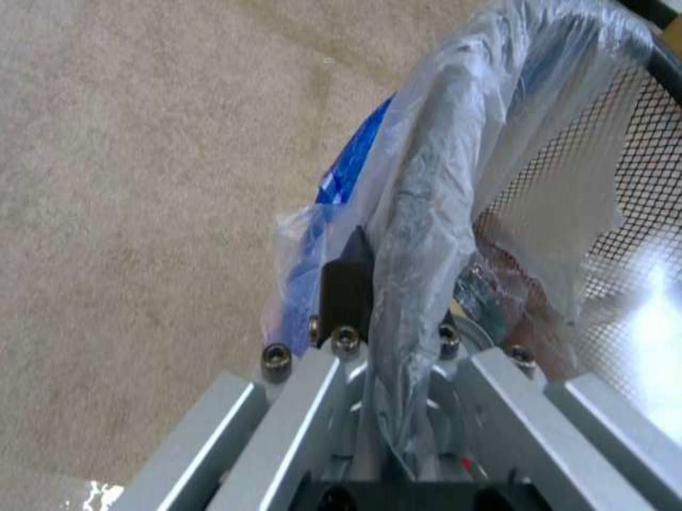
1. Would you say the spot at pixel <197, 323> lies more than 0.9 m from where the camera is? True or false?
False.
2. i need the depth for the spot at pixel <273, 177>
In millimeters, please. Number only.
539
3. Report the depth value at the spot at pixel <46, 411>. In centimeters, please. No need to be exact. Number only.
36
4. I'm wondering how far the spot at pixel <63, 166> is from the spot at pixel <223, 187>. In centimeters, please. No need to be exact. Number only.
20
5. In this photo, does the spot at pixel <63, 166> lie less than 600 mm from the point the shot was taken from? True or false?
True.
